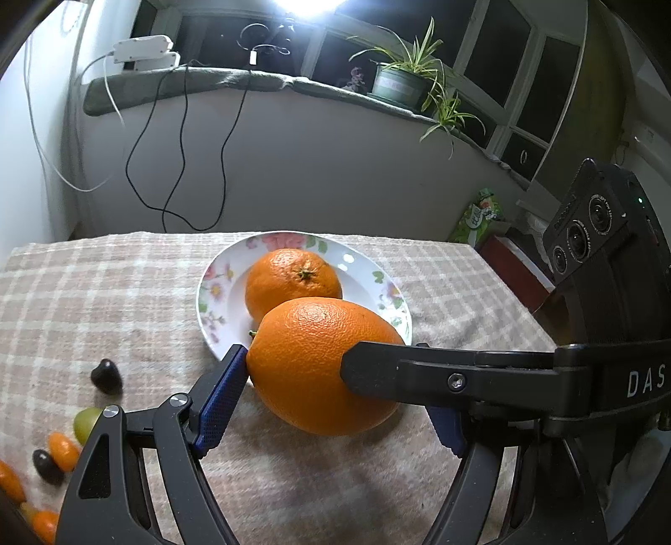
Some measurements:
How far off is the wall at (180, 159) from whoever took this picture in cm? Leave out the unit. 40.3
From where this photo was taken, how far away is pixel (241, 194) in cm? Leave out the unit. 53.2
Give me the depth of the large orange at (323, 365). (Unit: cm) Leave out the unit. 9.0
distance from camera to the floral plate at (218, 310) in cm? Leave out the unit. 17.9
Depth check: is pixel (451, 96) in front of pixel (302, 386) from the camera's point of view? no
